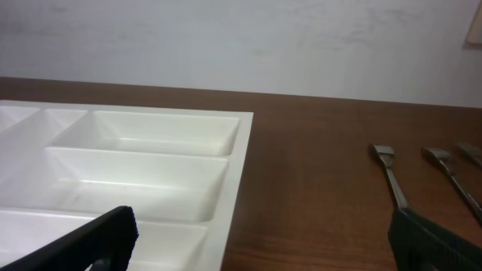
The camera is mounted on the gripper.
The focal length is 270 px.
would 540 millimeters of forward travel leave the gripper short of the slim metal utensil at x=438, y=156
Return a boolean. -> false
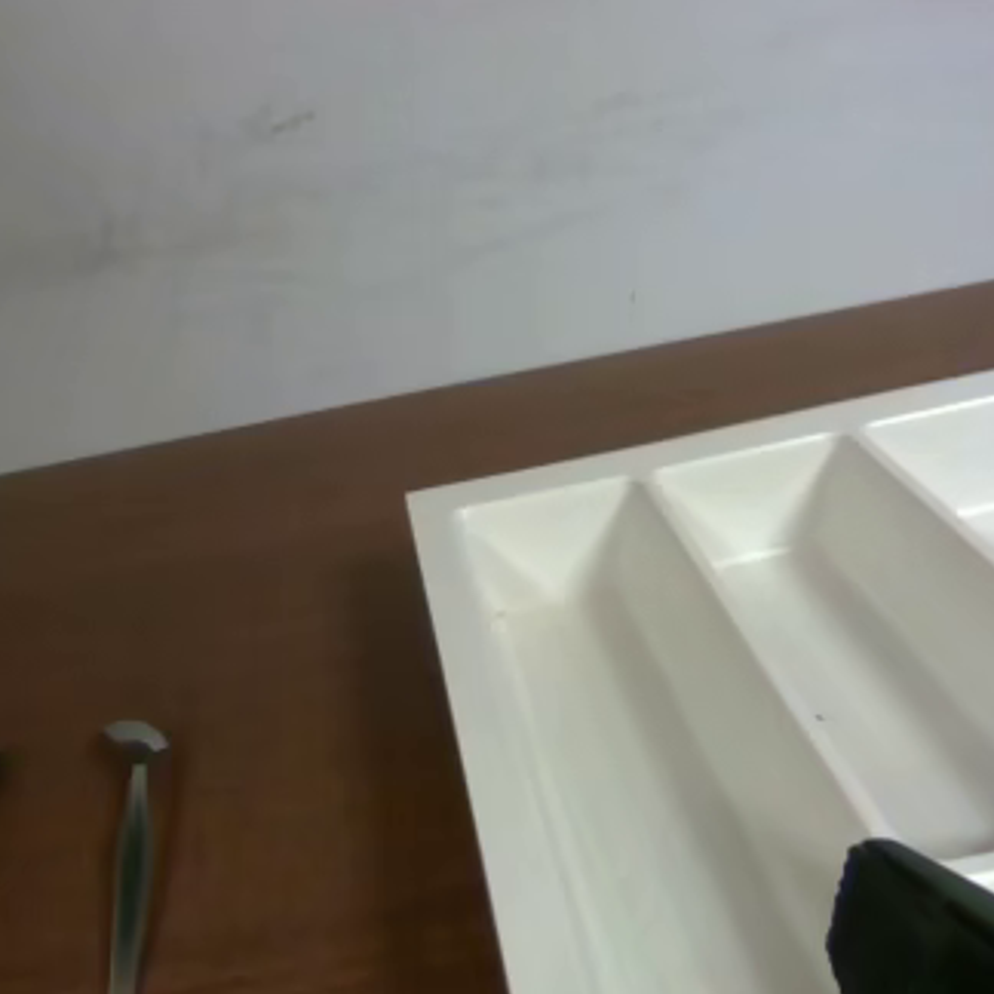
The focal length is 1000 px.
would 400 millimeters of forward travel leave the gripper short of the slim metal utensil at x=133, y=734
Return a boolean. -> false
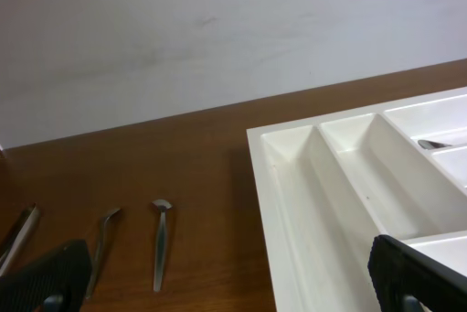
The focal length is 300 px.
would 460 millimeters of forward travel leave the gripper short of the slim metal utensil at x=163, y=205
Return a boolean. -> false
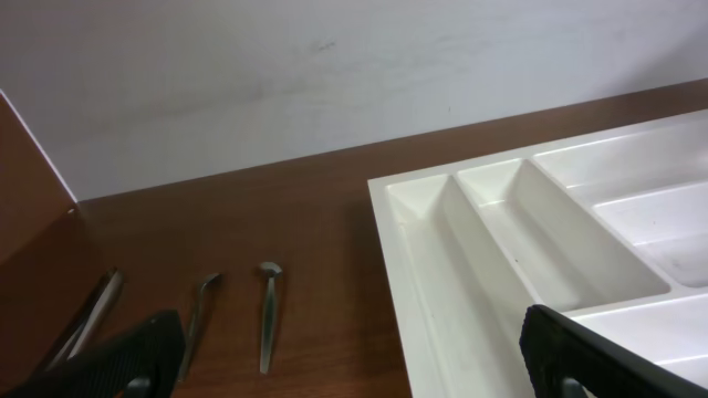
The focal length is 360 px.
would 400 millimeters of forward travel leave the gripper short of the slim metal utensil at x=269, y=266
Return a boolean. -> false
